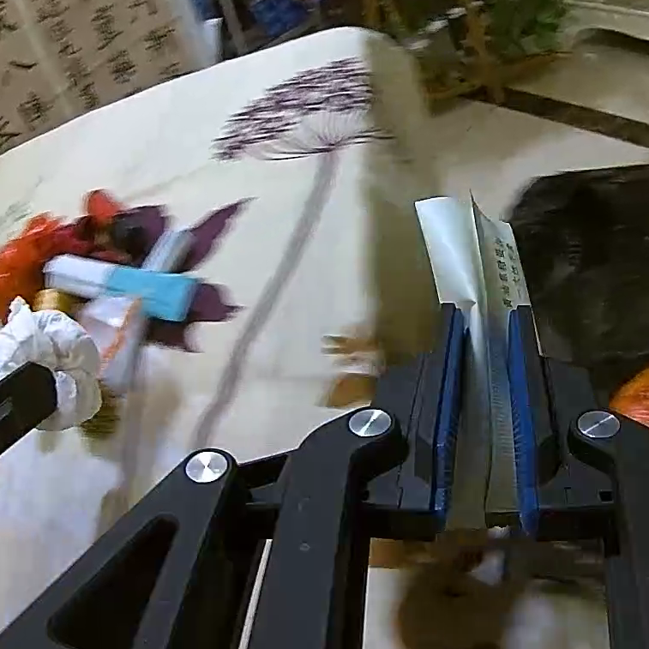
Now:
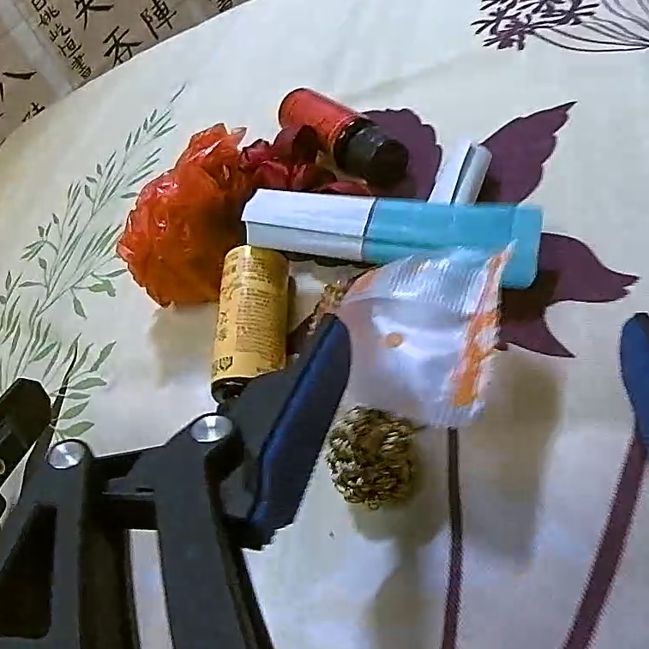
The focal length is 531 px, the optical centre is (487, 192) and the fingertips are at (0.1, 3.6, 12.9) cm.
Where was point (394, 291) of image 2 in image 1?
[90, 313]
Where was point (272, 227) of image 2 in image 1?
[59, 277]
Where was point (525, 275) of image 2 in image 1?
[167, 311]
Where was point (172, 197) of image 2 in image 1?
[8, 259]
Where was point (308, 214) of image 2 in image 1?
[77, 271]
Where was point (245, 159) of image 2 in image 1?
[56, 236]
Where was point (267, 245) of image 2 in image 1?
[56, 288]
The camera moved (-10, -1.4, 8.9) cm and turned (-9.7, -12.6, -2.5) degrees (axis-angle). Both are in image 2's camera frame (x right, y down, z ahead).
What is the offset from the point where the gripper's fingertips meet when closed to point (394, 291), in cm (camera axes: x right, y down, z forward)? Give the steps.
Match in image 1: (90, 313)
Lens distortion: too large to triangulate
Estimated depth ≈ 12.4 cm
Right of the camera = (x − centre x) × depth ÷ focal length = (394 − 487) × 12.4 ÷ 531 = -2.2 cm
Down from the camera = (y − centre y) × depth ÷ focal length = (291 − 192) × 12.4 ÷ 531 = 2.3 cm
Offset = (right, down, depth) − fingertips = (-2.2, 2.3, 12.4) − (0.1, 3.6, 12.9) = (-2.3, -1.3, -0.5) cm
Would closing now pinch that exact spot? maybe
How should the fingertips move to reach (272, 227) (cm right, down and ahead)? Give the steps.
Match in image 1: (59, 277)
Lens distortion: too large to triangulate
Estimated depth ≈ 15.4 cm
Right of the camera ≈ -6.6 cm
Down from the camera ≈ 1.1 cm
Offset = (right, down, depth) − fingertips = (-6.6, 1.1, 15.4) − (0.1, 3.6, 12.9) = (-6.7, -2.5, 2.5) cm
Would closing now pinch that exact spot? no
